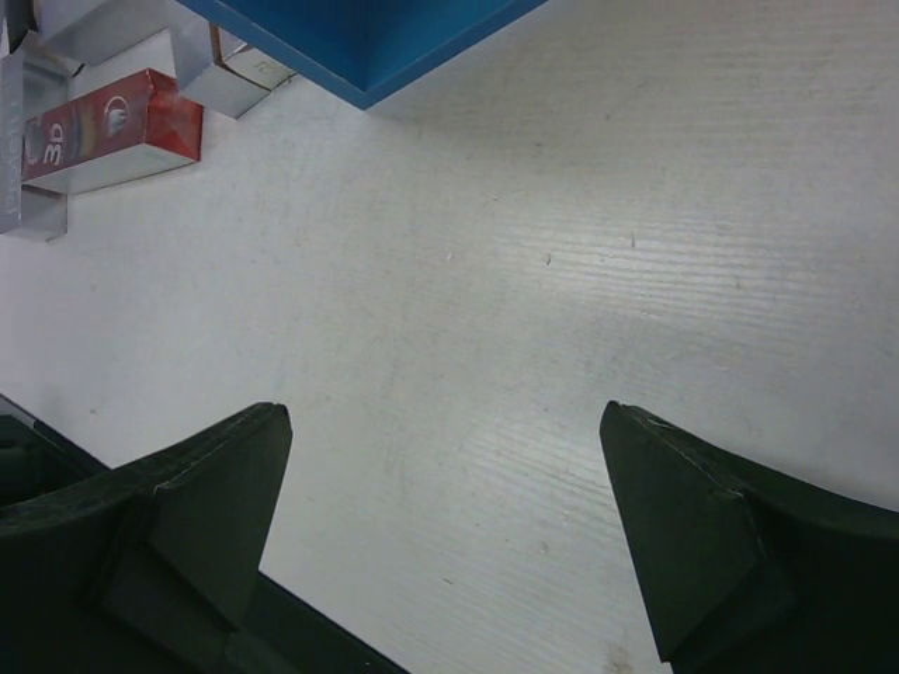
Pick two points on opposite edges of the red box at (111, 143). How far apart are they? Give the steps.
True size ≈ 6.9 cm
Edge pixels: (97, 90), (122, 182)
Apparent size = √((122 - 97)² + (182 - 90)²) = 95 px
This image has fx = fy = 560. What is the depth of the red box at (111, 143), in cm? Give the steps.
Depth = focal length · true size / apparent size = 560 · 6.9 / 95 = 40.7 cm
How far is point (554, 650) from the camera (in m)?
0.245
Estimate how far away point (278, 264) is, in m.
0.352
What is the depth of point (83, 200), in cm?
49.3
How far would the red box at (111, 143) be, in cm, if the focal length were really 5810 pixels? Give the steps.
Depth = focal length · true size / apparent size = 5810 · 6.9 / 95 = 422.0 cm
